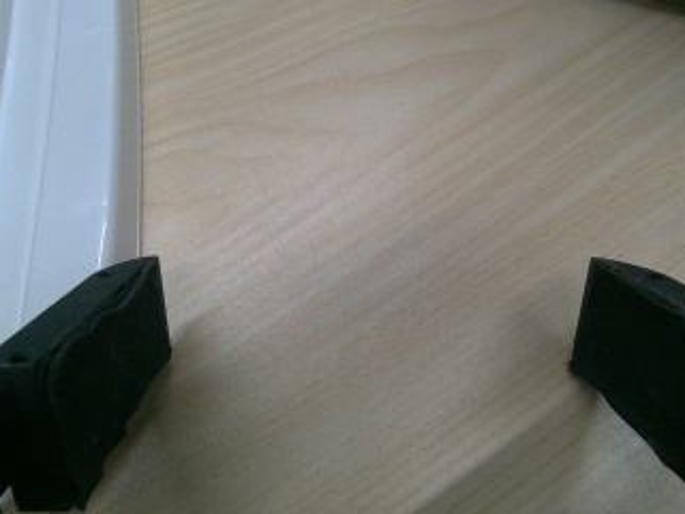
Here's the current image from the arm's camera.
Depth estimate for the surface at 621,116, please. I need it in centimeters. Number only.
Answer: 13.7
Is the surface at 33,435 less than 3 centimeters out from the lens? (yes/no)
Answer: No.
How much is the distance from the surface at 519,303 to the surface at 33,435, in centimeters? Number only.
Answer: 9.8
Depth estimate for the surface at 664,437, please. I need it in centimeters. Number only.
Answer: 7.1
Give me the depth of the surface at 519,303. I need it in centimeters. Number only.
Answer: 11.1
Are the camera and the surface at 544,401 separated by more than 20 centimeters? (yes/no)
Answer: No.
